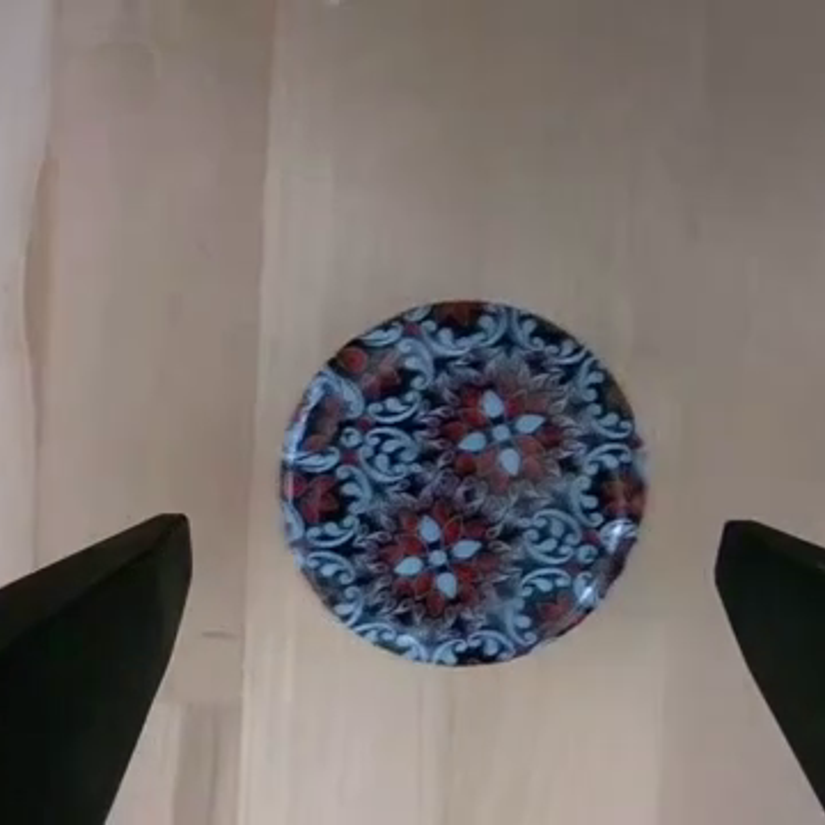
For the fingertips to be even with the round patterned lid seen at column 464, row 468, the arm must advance 1.5 centimetres.
